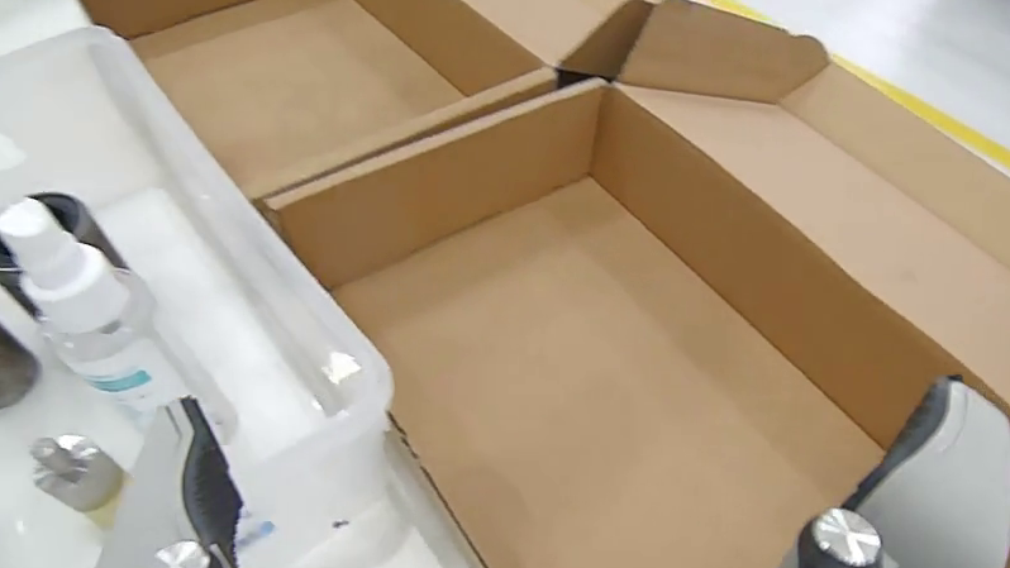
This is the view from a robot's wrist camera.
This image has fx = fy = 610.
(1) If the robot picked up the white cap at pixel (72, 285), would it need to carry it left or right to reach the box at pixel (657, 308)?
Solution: right
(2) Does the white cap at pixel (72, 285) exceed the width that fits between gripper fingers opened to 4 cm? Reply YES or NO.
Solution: NO
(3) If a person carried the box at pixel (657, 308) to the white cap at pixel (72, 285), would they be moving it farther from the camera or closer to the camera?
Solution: closer
